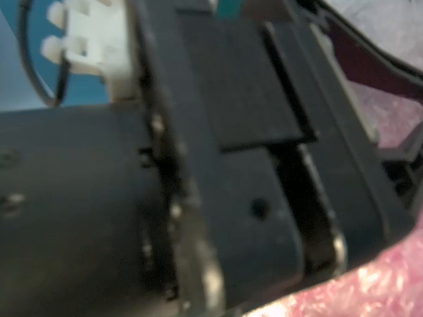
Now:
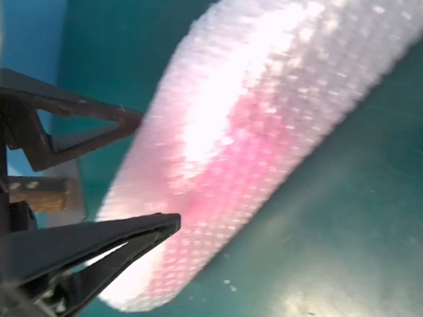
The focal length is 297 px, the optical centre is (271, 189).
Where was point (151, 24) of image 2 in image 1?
out of view
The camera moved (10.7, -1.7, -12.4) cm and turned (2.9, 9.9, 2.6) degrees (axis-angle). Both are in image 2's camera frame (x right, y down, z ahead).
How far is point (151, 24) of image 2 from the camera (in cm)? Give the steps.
In image 1: out of view, so can't triangulate
Depth ≈ 36.1 cm
